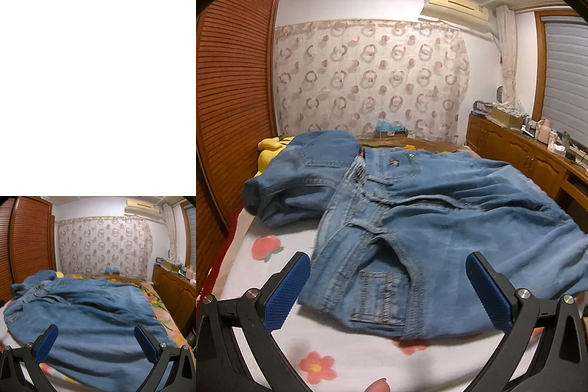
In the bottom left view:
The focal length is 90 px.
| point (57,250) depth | 2.1 metres |
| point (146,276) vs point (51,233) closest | point (51,233) |
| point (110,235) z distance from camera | 1.8 metres |
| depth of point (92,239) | 1.9 metres |
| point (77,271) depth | 2.3 metres |
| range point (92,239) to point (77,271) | 0.9 metres |
